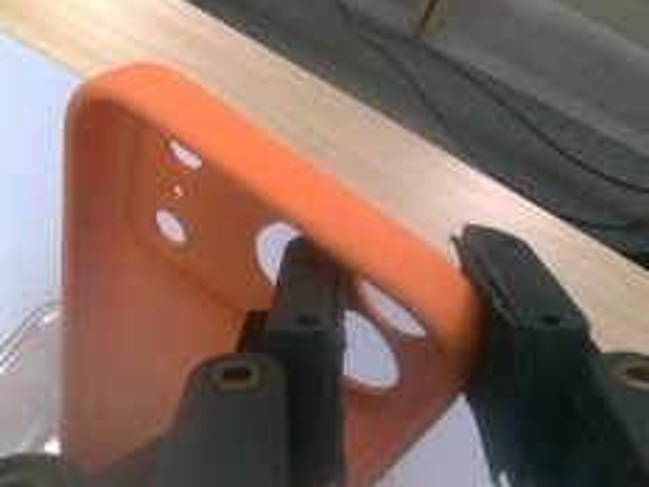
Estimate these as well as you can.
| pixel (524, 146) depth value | 145.6 centimetres. |
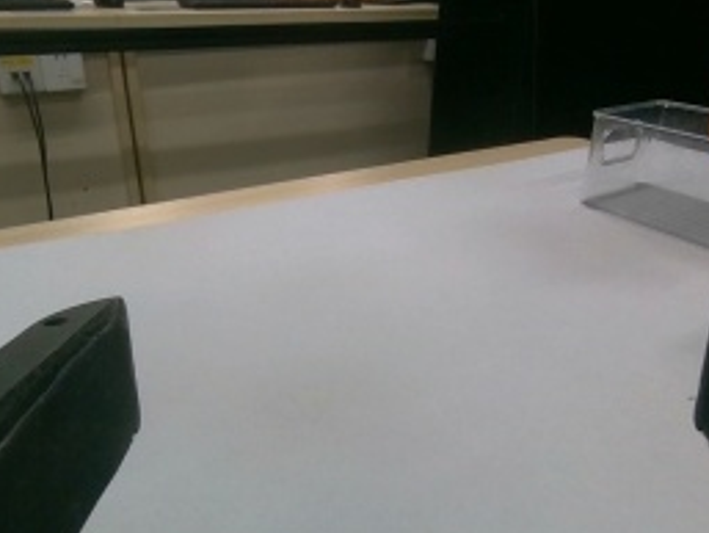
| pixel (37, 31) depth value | 109.2 centimetres. |
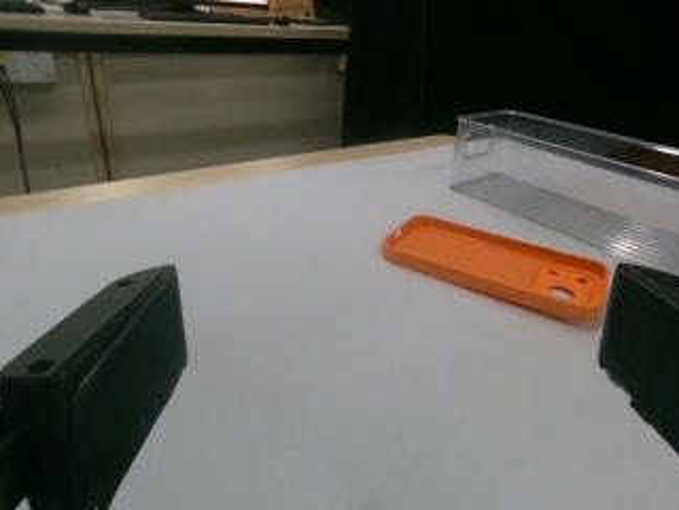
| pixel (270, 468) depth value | 18.3 centimetres. |
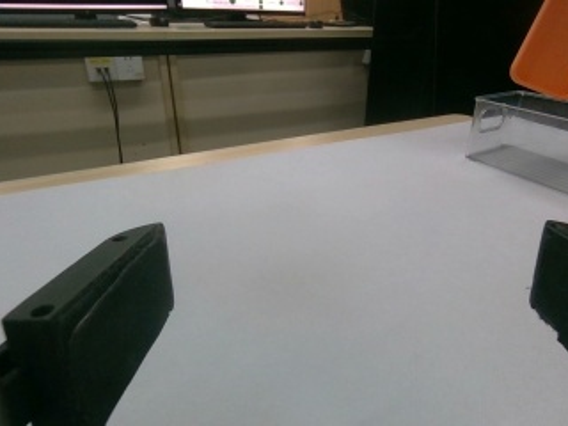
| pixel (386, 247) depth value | 29.1 centimetres. |
